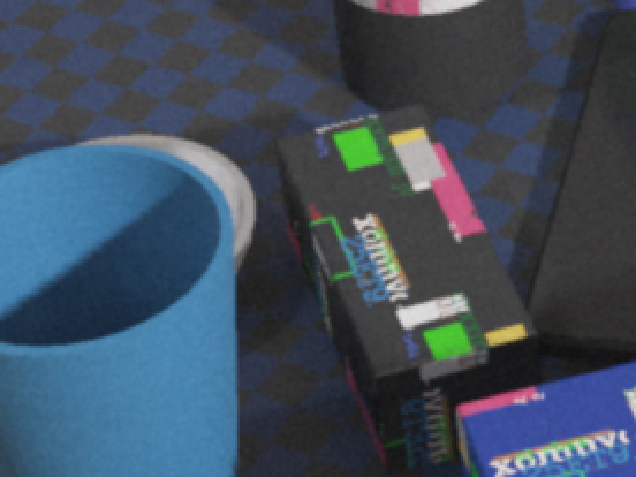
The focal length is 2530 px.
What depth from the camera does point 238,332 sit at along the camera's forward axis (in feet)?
2.377

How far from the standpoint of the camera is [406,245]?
2.254ft

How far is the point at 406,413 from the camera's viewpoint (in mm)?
661

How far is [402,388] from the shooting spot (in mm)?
655

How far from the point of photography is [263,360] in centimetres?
71.4

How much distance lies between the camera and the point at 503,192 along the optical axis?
75.8cm

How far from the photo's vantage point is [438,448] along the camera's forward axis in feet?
2.205

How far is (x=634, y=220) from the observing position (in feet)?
2.391
